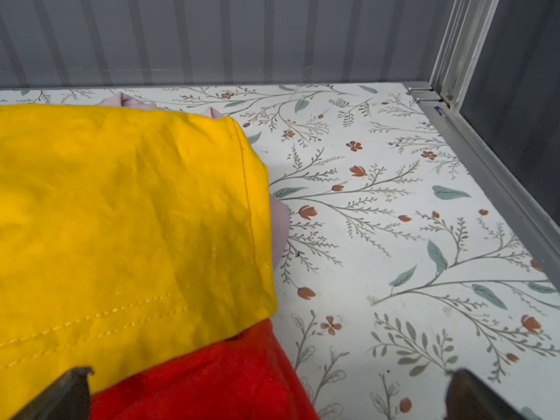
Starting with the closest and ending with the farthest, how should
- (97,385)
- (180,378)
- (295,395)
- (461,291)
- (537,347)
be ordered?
(97,385), (180,378), (295,395), (537,347), (461,291)

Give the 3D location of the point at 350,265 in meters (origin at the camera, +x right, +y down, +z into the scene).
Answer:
(0.051, 0.037, 0.267)

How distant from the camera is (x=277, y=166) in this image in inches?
13.59

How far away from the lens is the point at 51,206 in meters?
0.127

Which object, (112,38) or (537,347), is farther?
(112,38)

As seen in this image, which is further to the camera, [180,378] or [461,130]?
[461,130]

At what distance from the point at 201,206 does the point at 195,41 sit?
370mm

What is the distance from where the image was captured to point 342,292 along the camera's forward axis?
0.251 meters

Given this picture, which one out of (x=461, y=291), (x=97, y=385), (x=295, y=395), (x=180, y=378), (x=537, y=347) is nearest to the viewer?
(x=97, y=385)

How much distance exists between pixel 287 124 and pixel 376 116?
0.349 ft

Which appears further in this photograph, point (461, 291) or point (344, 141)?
point (344, 141)

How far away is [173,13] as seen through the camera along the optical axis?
435 millimetres

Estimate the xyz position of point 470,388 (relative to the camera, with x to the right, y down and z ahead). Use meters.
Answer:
(0.046, 0.040, 0.092)

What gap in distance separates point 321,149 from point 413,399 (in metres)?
0.225

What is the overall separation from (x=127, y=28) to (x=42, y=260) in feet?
1.372

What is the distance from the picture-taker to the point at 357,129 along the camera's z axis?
15.55 inches

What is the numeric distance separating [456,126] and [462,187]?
0.476 ft

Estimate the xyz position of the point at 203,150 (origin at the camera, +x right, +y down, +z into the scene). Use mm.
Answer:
(-39, -28, 178)

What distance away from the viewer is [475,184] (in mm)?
335

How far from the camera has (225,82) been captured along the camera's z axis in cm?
50.2

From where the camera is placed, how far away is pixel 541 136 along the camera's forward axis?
37.6cm

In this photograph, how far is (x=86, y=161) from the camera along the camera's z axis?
0.490 feet

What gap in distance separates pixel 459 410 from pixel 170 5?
47.6 centimetres
